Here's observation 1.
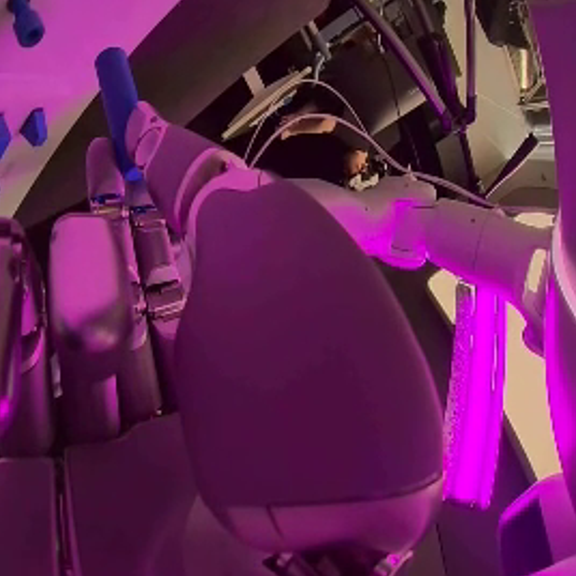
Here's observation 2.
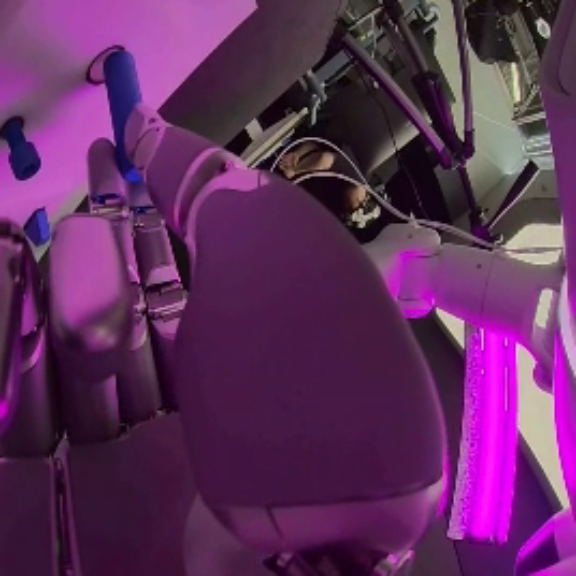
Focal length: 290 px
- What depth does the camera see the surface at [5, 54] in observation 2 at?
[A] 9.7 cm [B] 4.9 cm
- B
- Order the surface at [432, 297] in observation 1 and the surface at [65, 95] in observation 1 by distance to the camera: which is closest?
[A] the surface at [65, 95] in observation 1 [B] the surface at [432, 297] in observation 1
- A
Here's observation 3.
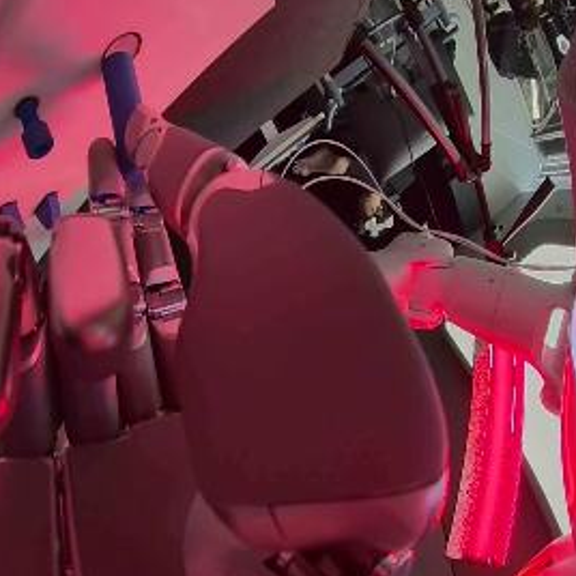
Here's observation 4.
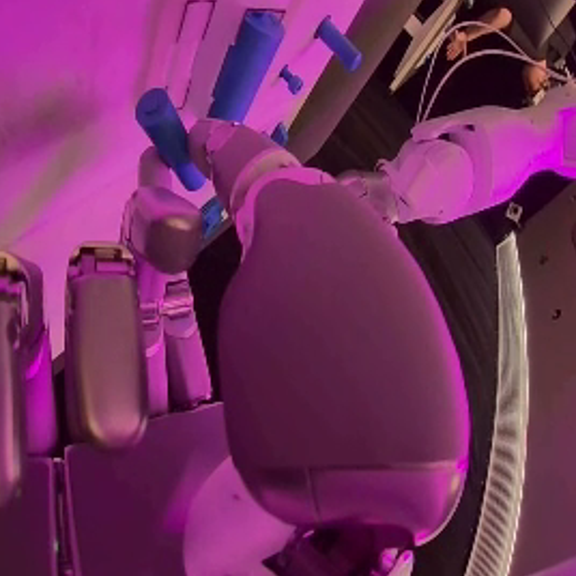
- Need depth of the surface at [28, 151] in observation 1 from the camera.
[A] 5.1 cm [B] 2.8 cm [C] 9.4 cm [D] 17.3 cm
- D
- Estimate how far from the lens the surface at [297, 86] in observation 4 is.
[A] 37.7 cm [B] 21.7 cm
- B
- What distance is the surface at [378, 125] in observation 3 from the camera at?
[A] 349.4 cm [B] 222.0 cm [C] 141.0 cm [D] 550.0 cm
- C
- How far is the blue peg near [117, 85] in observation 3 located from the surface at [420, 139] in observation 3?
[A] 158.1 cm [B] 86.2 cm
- A
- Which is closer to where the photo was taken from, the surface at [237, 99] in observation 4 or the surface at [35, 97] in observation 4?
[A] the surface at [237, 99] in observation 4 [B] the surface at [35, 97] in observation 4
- B
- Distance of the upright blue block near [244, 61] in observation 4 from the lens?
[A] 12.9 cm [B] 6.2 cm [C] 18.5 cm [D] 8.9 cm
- A
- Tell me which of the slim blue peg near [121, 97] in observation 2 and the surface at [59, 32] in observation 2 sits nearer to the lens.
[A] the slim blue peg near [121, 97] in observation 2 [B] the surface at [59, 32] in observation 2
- B
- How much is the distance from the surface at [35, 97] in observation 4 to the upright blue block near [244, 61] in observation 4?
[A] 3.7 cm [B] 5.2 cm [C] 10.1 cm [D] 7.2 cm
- C
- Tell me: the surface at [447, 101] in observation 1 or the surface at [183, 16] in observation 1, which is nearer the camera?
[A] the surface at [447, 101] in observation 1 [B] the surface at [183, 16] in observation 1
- B
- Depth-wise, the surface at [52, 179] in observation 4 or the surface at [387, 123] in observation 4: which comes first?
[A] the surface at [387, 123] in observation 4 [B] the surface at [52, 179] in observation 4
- B
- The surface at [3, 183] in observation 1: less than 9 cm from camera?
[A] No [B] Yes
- A
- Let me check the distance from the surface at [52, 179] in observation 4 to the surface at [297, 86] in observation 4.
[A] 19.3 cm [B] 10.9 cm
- A
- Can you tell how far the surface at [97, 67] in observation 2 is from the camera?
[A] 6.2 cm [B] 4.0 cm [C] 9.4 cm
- C
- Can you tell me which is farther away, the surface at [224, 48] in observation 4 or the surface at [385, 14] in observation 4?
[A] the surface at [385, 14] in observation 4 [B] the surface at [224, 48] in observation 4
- A
